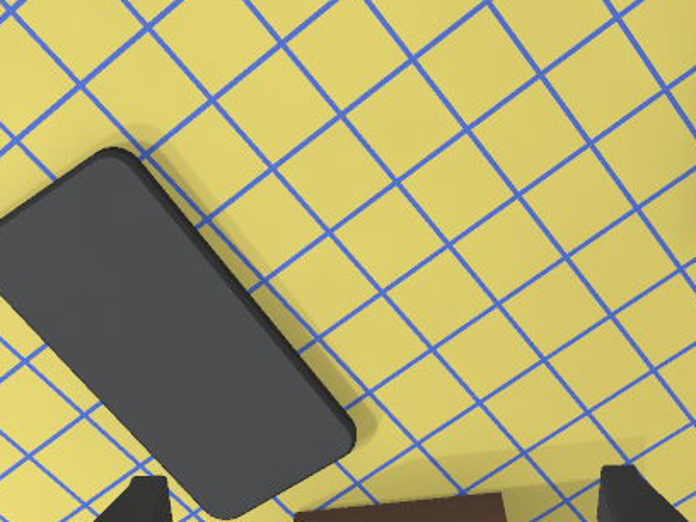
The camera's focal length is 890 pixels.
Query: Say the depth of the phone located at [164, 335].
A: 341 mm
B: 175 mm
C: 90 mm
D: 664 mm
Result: A
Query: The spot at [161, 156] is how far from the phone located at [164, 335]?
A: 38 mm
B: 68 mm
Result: B
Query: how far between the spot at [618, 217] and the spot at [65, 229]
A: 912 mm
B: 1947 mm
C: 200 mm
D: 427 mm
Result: C
